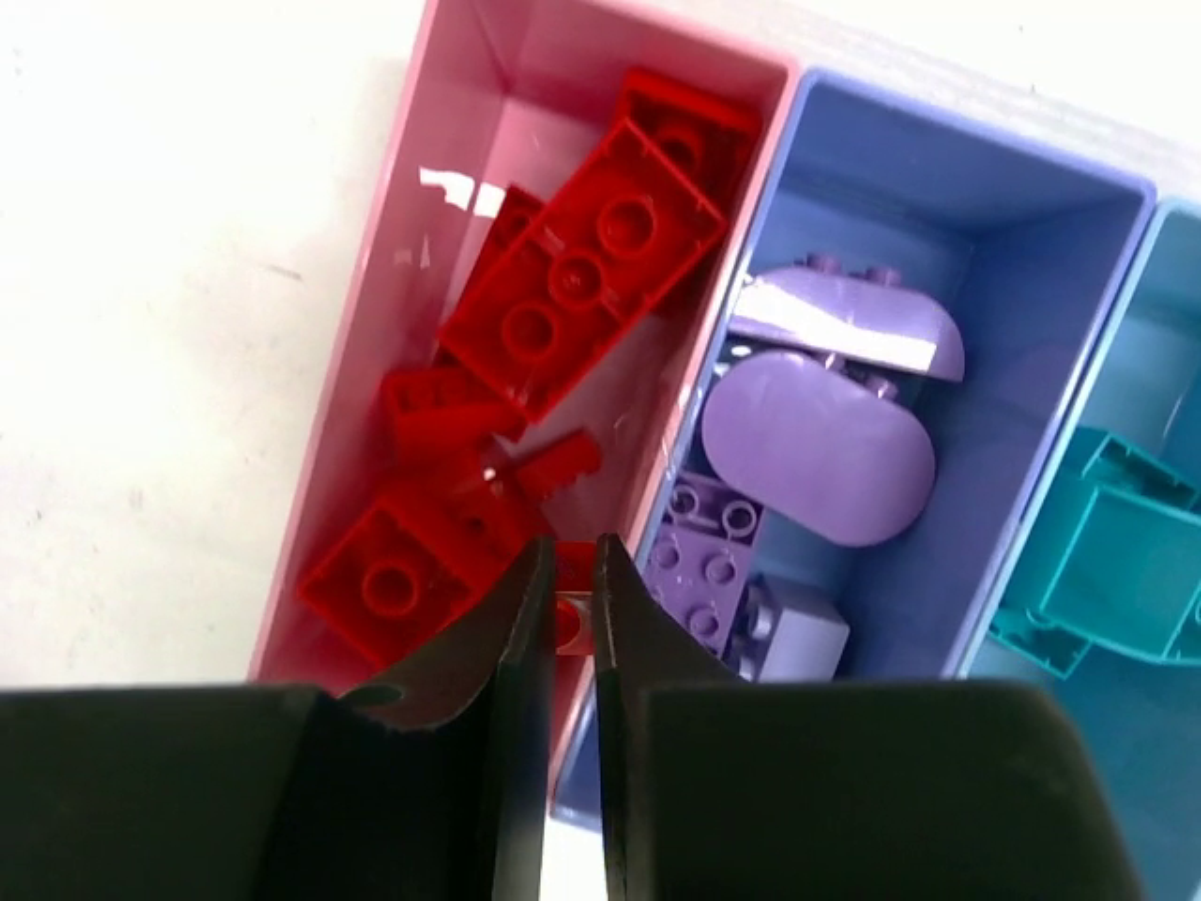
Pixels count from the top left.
Measured against the purple-blue bin located at (x=1019, y=233), the tiny red plastic brick located at (x=627, y=226) falls to the left in the image.
Horizontal move in the image needed to bring the pink open-topped plastic bin located at (x=511, y=89) to the purple-blue bin located at (x=1019, y=233): right.
Vertical direction in the photo, the pink open-topped plastic bin located at (x=511, y=89) to the purple-blue bin located at (x=1019, y=233): down.
Toward the pink open-topped plastic bin located at (x=511, y=89), the tiny red plastic brick located at (x=627, y=226) must move in the image in this vertical direction: up.
